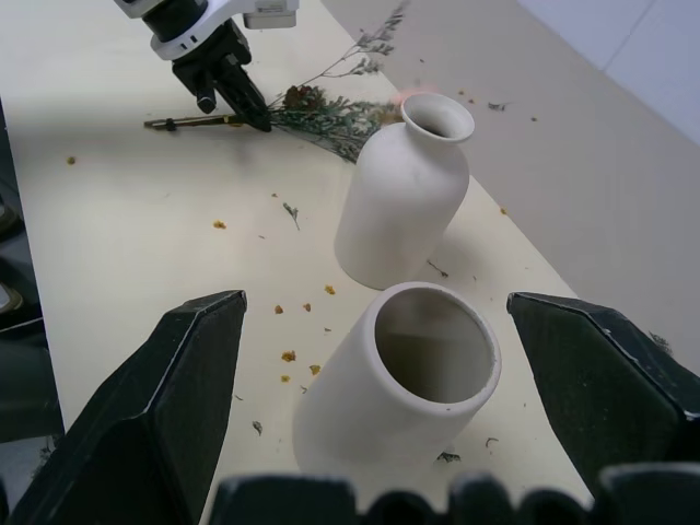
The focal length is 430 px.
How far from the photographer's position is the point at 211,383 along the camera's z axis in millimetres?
78

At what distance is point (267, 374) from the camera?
28.6 centimetres

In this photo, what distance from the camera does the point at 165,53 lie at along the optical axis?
1.057 feet

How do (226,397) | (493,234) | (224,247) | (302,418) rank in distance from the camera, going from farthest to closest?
1. (493,234)
2. (224,247)
3. (302,418)
4. (226,397)

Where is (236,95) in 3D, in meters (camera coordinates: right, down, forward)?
(-0.094, -0.140, 0.370)

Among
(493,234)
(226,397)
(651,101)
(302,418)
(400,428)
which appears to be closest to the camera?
(226,397)

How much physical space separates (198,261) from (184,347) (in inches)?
10.56

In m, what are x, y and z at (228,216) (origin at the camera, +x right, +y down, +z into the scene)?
(-0.097, -0.036, 0.355)

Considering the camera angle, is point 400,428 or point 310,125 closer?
point 400,428

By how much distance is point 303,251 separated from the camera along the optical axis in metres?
0.353

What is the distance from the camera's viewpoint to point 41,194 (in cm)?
32.4

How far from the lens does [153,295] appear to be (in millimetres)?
298

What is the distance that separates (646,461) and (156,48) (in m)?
0.373

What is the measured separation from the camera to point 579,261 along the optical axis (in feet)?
1.388

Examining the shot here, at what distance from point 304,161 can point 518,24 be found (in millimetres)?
549

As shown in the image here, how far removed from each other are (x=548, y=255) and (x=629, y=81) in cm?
40.8

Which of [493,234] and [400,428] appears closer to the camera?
[400,428]

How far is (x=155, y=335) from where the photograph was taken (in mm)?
71

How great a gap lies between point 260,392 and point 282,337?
4.2 centimetres

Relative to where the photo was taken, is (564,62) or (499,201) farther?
(564,62)

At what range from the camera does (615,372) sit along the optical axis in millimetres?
68

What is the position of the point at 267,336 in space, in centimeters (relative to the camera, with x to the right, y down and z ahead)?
(-5.5, 5.4, 30.2)
